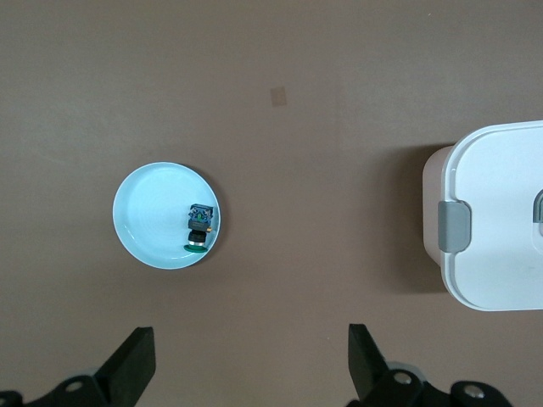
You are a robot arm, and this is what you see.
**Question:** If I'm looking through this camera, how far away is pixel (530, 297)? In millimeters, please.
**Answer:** Close to 409 millimeters.

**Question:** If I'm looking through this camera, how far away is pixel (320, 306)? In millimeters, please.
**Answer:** Close to 586 millimeters.

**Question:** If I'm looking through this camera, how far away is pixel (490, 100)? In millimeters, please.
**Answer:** Close to 523 millimeters.

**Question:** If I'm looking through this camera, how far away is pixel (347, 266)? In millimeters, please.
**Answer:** Close to 573 millimeters.

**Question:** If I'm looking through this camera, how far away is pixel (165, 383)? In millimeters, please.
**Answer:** Close to 621 millimeters.

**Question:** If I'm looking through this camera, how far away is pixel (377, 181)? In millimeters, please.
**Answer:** Close to 549 millimeters.

